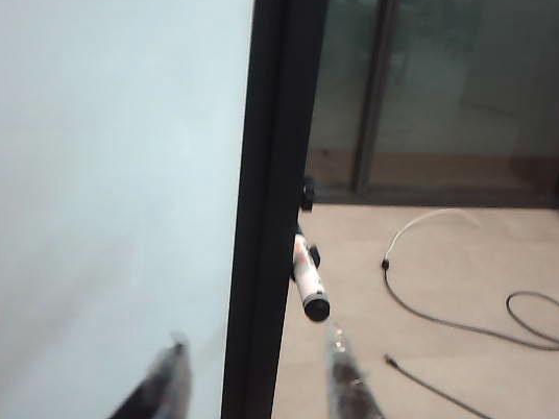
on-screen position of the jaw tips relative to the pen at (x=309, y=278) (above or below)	below
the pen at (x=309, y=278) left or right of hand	right
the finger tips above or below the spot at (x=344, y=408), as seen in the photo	above
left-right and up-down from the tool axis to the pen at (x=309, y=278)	right by 1.0 centimetres / down by 12.6 centimetres
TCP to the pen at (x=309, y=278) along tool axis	14.7 centimetres
